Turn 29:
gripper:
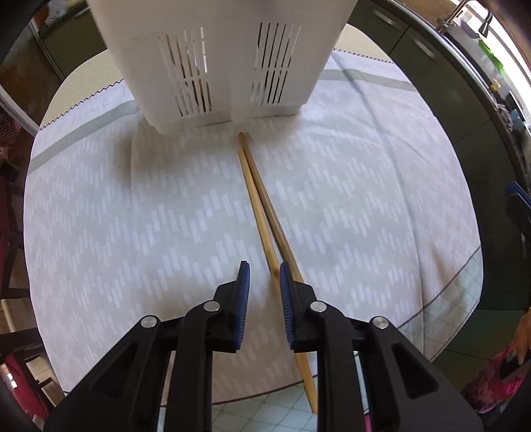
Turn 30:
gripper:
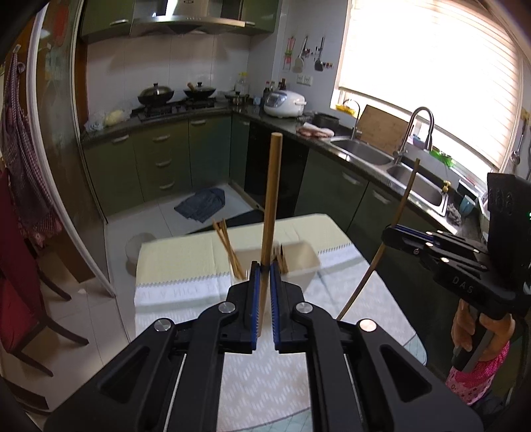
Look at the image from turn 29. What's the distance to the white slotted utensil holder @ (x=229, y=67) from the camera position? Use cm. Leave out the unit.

9.9

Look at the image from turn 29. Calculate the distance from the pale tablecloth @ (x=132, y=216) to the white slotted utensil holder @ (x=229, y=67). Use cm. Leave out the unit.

12.7

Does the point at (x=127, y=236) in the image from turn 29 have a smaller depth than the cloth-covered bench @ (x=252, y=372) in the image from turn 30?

Yes

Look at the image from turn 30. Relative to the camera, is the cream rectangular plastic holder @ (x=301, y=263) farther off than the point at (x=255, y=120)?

No

